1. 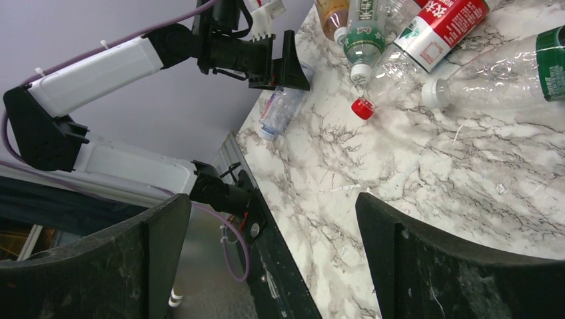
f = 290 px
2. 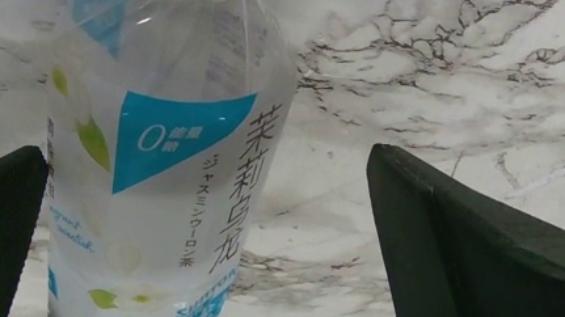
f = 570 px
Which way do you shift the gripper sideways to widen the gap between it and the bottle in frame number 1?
Left.
